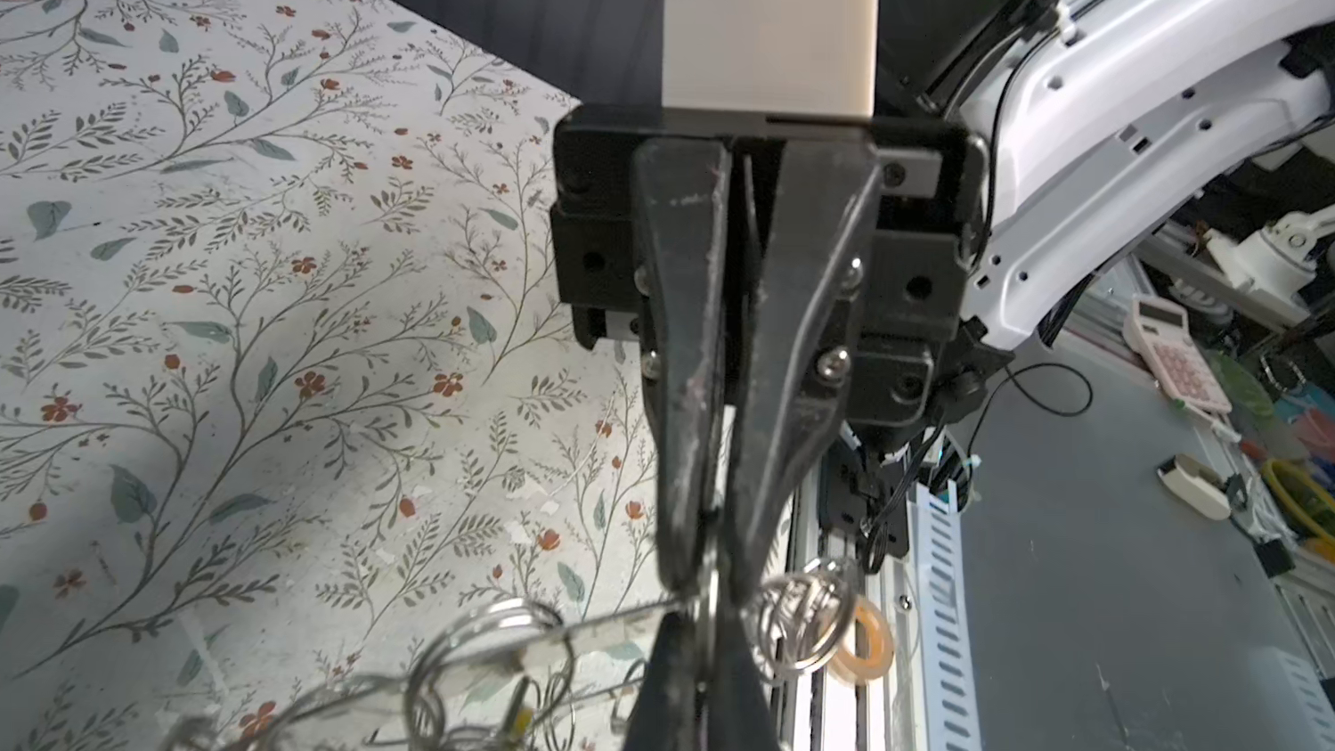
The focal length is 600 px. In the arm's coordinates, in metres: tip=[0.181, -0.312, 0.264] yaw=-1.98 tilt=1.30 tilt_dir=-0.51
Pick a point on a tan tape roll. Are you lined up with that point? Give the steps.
Tan tape roll: at (865, 667)
Where the gripper would land if it went straight down: (691, 649)
Offset right in the image ≈ 0.205 m
Offset up in the image ≈ 0.090 m, after correcting for the viewing angle (in raw pixels, the point is below the landing spot)
Image right, in the arm's axes = (cos(yaw), sin(yaw)) = (cos(-1.98), sin(-1.98)) = (-0.398, -0.917)
Image up, in the arm's axes = (-sin(yaw), cos(yaw)) = (0.917, -0.398)
Move = offset right × image right + offset up × image up = 0.205 × (-0.398, -0.917) + 0.090 × (0.917, -0.398) = (0.001, -0.224) m
Target = tip + move = (0.181, -0.312) + (0.001, -0.224) = (0.182, -0.536) m
Length of the move = √(0.001² + (-0.224)²) = 0.224 m
Lined up (within 0.02 m)? 0.224 ≥ 0.02, so no
